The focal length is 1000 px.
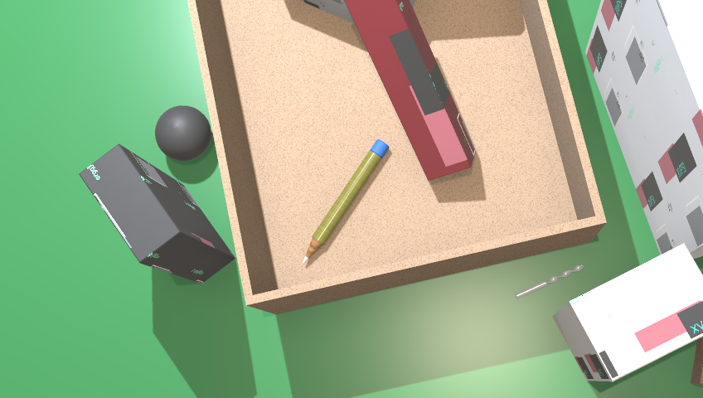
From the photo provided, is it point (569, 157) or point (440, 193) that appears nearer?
point (569, 157)

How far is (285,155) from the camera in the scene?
967mm

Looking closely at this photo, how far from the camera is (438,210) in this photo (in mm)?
939

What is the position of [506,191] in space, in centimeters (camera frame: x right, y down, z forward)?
(14.5, -0.7, 93.3)

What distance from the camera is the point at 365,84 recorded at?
969mm

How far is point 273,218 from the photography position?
0.958 m

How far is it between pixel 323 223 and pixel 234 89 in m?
0.157

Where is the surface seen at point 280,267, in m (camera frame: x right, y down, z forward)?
(-0.067, 0.065, 0.949)

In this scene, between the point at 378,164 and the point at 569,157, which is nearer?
the point at 569,157

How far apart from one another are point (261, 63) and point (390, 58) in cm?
17.1

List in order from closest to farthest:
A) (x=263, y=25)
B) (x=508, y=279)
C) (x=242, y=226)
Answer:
(x=242, y=226) → (x=508, y=279) → (x=263, y=25)

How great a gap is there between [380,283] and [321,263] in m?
0.082

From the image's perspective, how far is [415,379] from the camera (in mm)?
917

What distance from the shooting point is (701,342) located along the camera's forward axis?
2.856 ft

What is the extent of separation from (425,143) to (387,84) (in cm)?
6.5

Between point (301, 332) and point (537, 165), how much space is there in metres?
0.270

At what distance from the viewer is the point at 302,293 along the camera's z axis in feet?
2.731

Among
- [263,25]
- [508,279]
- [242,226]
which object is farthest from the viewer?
[263,25]

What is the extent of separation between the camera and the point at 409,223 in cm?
94.0

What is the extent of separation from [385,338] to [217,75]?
0.286m

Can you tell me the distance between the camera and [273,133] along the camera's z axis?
973 millimetres

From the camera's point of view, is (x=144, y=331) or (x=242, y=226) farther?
(x=144, y=331)

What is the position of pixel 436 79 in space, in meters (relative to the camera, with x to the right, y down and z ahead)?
(0.075, -0.105, 0.882)
